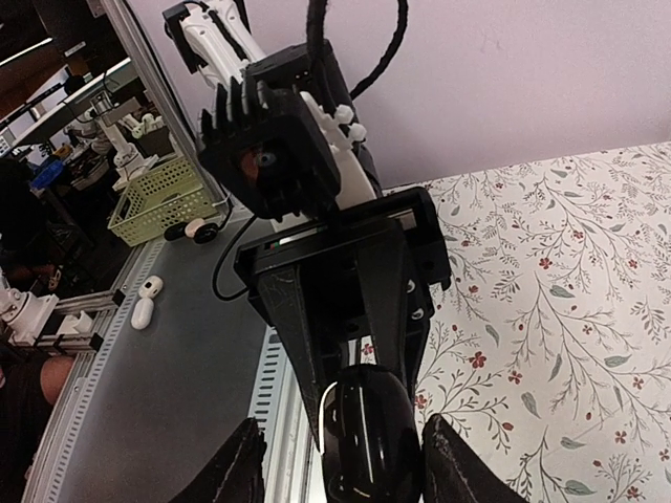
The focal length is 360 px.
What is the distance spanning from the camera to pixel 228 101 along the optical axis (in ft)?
0.316

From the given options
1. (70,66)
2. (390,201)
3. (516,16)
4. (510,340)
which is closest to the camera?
(390,201)

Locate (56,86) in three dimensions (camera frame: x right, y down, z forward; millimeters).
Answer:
(-2929, -1704, 2662)

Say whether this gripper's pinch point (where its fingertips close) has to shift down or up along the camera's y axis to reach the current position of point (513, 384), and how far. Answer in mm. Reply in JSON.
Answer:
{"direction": "down", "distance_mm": 85}

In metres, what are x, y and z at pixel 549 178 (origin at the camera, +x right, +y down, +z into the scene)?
(0.352, -0.117, 0.511)

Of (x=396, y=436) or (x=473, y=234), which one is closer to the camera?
(x=396, y=436)

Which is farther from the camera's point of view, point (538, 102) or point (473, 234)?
point (538, 102)

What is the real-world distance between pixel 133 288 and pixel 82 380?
226 millimetres

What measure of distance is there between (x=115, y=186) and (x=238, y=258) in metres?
1.246

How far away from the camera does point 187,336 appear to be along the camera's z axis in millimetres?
515

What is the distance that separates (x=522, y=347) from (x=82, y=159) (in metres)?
3.464

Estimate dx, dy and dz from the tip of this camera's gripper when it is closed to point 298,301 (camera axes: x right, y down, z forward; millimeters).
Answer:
(-16, -32, 46)

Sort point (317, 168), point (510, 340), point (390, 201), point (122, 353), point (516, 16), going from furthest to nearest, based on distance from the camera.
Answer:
point (122, 353) → point (516, 16) → point (510, 340) → point (390, 201) → point (317, 168)

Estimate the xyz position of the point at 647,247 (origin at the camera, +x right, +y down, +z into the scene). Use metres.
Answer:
(0.419, -0.002, 0.356)

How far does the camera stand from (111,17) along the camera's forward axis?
1.450 feet

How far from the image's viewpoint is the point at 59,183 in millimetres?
2758

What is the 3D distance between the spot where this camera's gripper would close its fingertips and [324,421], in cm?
0.9

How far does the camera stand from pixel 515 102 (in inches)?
21.63

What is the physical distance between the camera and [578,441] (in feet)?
0.818

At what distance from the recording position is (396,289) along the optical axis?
0.428 feet

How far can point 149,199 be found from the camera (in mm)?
912

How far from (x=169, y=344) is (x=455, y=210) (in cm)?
50.0

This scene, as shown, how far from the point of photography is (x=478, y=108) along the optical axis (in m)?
0.568

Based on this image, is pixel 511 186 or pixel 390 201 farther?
pixel 511 186

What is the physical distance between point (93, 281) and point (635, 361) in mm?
3238

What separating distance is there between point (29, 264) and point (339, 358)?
3055 millimetres

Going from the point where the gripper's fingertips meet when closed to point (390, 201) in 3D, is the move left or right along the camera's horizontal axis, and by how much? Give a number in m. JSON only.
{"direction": "right", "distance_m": 0.023}
